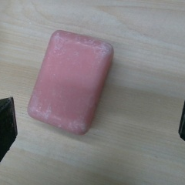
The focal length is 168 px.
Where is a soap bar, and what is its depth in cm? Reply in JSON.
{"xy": [71, 81], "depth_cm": 12.9}
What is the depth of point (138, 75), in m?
0.15
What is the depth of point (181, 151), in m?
0.14
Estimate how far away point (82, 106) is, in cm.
12.7
